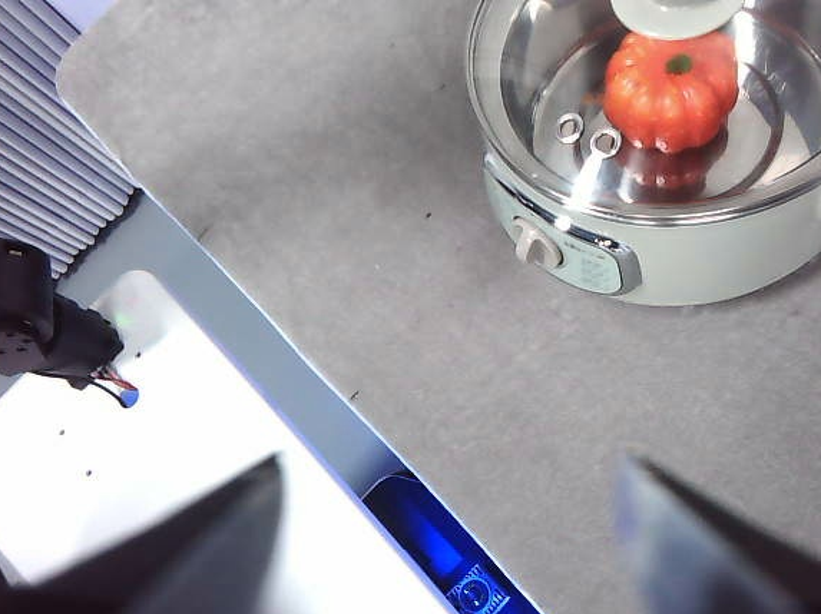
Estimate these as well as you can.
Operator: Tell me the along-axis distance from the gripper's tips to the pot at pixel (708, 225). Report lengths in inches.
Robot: 8.2
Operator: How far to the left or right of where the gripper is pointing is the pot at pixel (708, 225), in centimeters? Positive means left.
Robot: -12.8
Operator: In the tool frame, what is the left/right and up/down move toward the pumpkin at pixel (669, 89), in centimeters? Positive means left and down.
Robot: [-12.9, -7.3]
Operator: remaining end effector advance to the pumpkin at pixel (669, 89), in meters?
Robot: 0.300
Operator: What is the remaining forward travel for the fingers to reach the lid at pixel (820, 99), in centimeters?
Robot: 32.2
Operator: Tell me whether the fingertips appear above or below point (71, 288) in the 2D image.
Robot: below
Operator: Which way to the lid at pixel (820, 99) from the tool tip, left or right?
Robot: right
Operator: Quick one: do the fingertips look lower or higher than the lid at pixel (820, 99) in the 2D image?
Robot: lower
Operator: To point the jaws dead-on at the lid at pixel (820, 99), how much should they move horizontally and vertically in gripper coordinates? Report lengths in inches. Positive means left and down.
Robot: [-9.1, -2.6]
